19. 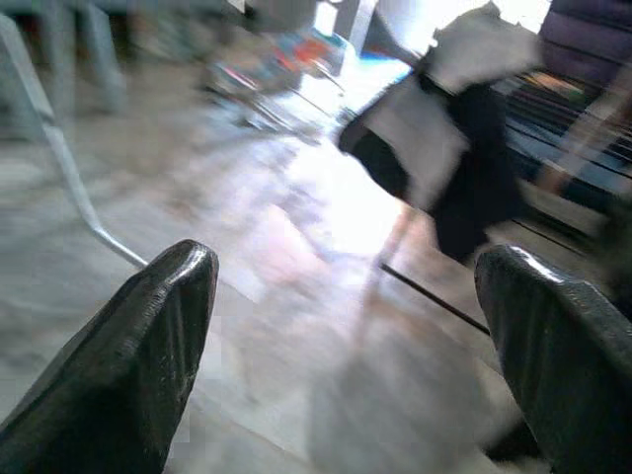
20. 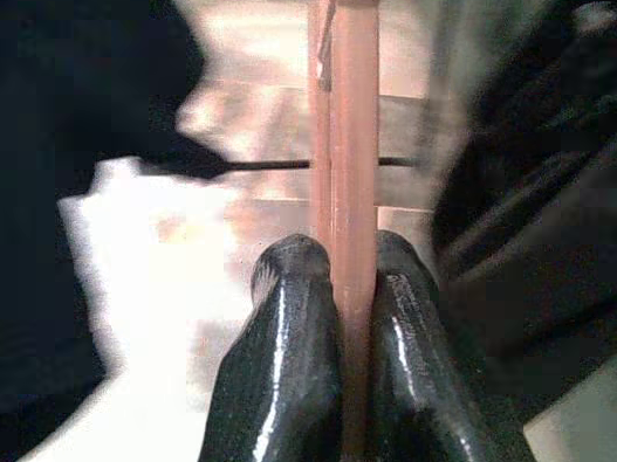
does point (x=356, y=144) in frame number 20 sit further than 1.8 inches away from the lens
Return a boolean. true
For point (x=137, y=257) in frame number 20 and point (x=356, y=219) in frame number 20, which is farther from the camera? point (x=137, y=257) in frame number 20
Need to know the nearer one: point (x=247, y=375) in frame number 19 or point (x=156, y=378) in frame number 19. point (x=156, y=378) in frame number 19
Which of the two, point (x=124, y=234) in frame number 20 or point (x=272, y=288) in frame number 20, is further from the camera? point (x=124, y=234) in frame number 20
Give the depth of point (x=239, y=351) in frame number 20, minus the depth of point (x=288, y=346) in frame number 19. -36.3 inches
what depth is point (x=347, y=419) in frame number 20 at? 2.9 inches
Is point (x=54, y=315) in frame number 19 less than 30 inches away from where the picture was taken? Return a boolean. false
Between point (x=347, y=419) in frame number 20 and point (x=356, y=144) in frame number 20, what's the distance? 1.7 inches
